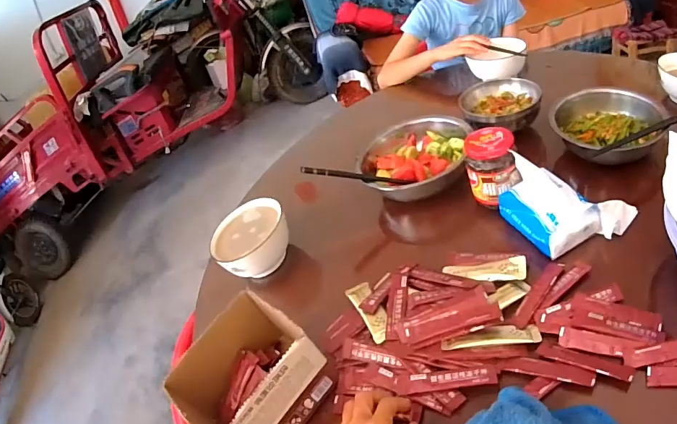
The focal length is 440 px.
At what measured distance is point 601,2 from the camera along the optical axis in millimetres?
1893

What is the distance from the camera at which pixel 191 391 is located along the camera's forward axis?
20.62 inches

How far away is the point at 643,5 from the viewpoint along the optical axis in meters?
1.878

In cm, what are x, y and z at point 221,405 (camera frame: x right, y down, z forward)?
(-17.4, 24.8, 54.6)

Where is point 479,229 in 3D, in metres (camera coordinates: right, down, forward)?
(0.236, 0.030, 0.715)

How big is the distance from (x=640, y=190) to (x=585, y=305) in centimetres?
29.1

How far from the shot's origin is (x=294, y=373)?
1.564 ft

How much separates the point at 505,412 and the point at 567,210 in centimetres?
28.9

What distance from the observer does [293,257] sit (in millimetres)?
790

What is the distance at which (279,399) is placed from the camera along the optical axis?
18.57 inches

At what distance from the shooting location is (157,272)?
241.6 centimetres

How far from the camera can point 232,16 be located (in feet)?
8.259

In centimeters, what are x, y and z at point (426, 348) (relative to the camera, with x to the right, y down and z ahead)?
(9.7, 15.6, 48.4)

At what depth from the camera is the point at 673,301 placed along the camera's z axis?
471 millimetres
